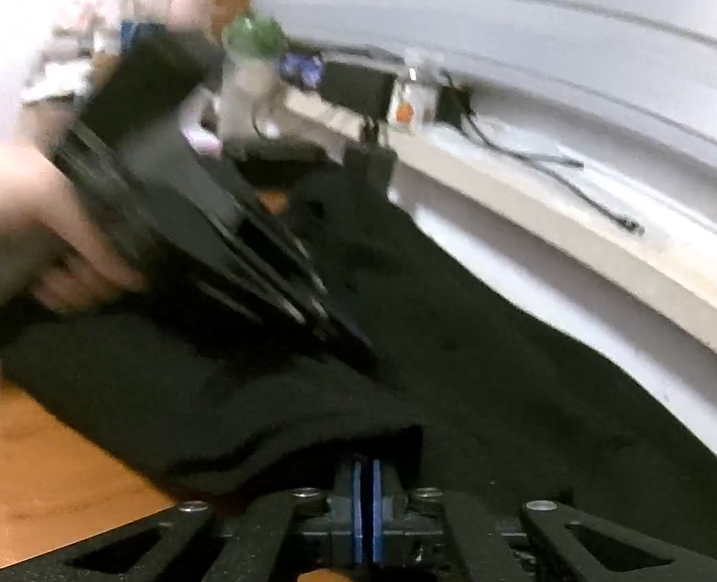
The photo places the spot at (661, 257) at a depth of 14.5 in.
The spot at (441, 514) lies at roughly 3.5 in from the camera.
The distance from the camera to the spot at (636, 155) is 15.8 in.
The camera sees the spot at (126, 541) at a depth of 2.7 in.
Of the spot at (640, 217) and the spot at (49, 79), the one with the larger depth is the spot at (49, 79).
